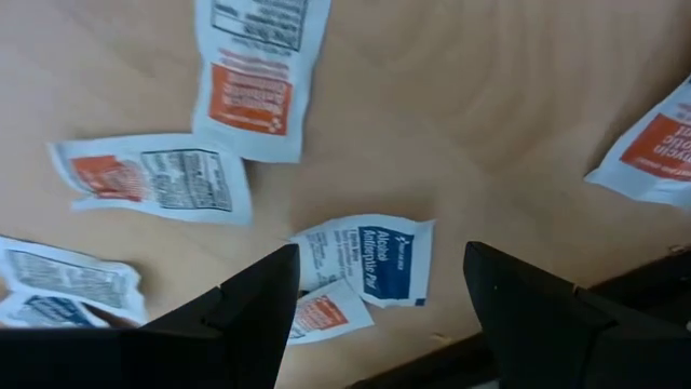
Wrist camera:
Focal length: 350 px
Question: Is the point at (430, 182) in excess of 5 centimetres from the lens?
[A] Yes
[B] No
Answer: A

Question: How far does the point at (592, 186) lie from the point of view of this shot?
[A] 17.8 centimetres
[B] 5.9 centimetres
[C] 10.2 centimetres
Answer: C

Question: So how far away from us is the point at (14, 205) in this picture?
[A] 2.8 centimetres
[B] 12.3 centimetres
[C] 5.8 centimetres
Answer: B

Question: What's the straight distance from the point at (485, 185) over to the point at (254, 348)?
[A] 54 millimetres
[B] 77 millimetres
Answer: B

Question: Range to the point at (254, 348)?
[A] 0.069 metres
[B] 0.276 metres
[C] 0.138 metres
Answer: A

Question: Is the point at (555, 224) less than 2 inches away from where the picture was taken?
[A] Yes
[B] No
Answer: B

